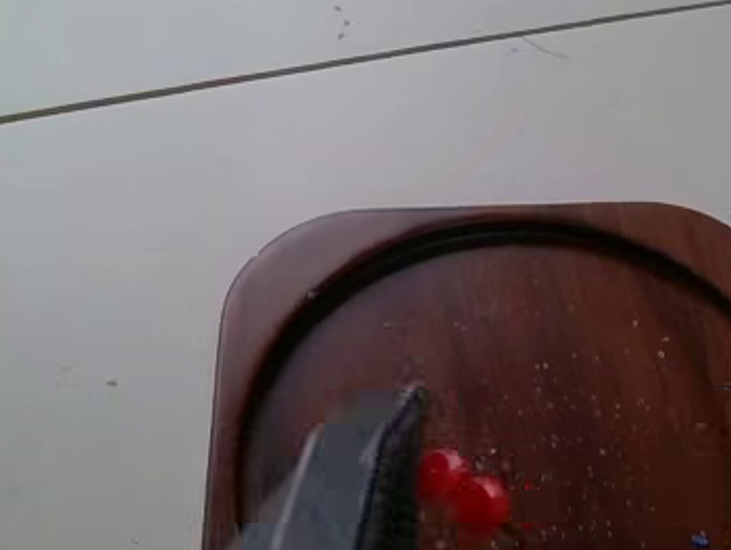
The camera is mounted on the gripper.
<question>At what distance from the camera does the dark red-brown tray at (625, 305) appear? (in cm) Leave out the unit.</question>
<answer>14.6</answer>
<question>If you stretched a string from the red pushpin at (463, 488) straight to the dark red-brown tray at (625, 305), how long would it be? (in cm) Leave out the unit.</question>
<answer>4.7</answer>
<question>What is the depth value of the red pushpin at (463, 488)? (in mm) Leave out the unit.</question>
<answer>129</answer>
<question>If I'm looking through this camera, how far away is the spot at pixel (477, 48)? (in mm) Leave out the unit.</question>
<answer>198</answer>
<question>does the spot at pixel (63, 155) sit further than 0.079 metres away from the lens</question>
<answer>yes</answer>
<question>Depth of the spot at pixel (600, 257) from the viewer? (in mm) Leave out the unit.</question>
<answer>152</answer>
